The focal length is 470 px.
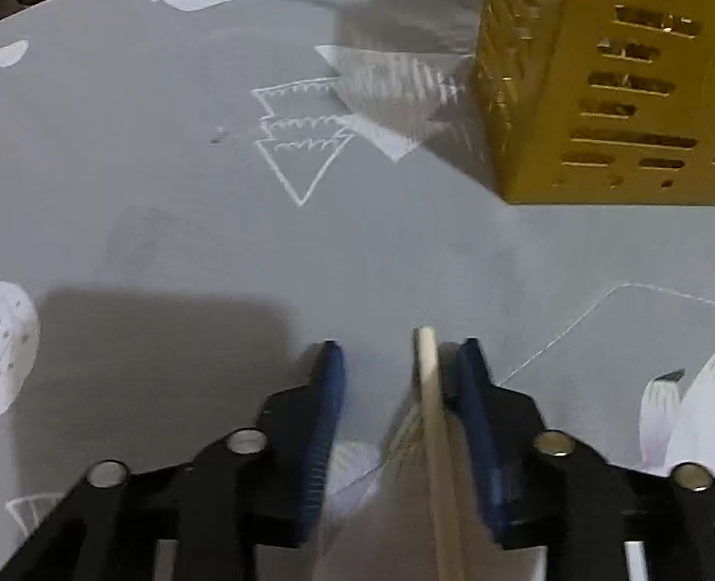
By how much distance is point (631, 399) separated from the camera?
11.6 cm

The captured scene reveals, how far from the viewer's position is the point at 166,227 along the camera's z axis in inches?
5.92

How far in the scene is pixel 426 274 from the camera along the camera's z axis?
0.457ft

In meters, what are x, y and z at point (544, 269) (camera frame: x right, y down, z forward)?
(0.058, -0.006, 0.138)

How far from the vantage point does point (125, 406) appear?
123 millimetres

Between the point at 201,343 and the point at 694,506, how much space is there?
0.414ft

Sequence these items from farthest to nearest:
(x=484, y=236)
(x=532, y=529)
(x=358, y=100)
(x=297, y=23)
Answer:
1. (x=297, y=23)
2. (x=358, y=100)
3. (x=484, y=236)
4. (x=532, y=529)

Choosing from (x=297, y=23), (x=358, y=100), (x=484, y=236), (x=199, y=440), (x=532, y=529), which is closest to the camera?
(x=532, y=529)

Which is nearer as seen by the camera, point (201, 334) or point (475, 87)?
point (201, 334)

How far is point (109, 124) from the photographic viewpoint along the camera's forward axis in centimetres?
17.6

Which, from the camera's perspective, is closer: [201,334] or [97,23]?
[201,334]

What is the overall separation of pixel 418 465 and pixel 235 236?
0.09m

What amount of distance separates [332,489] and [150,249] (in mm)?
95

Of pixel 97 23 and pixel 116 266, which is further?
pixel 97 23

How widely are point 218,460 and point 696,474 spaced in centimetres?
8.5

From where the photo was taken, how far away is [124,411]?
4.83 inches

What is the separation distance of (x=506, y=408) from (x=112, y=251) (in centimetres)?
13.2

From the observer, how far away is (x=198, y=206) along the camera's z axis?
0.15m

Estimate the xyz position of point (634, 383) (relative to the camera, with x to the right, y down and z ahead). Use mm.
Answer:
(80, 29, 118)

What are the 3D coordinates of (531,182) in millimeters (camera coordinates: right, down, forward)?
(56, -34, 141)

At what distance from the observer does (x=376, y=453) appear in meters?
0.12

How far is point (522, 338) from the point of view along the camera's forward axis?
0.13m

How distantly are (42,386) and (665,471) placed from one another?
0.19 m
